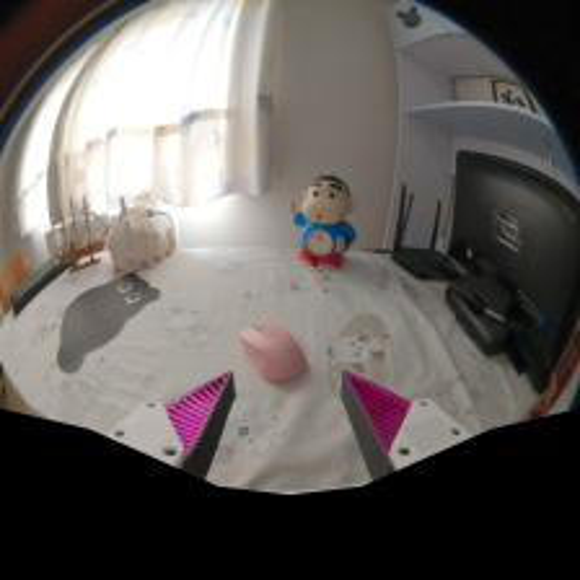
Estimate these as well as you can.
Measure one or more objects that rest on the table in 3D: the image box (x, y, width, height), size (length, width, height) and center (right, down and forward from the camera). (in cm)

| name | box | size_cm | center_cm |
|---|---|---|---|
| pink computer mouse | [238, 324, 70, 59] | [8.5, 5.6, 3.8] | [-2.4, 8.2, 29.2] |

